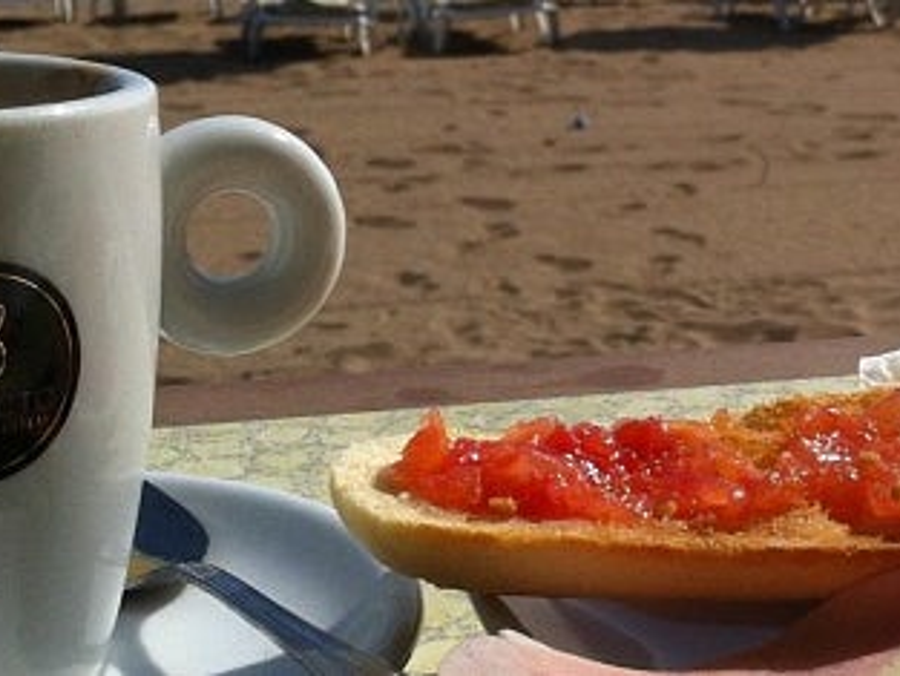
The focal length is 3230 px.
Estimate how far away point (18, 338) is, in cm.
39.2
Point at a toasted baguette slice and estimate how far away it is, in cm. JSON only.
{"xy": [823, 539], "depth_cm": 46.4}
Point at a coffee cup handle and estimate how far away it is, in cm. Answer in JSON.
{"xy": [288, 231], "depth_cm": 44.5}
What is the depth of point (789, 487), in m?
0.481
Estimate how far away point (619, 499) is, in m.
0.478
